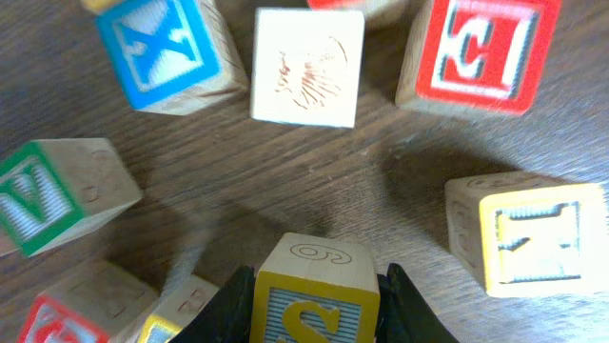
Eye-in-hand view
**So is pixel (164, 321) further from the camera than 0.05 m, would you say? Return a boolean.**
True

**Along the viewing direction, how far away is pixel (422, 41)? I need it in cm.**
Maybe 8.4 cm.

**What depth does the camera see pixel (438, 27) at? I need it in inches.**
Depth: 3.2 in.

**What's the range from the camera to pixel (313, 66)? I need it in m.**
Roughly 0.085 m from the viewpoint.

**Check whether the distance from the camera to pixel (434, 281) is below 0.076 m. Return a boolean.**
False

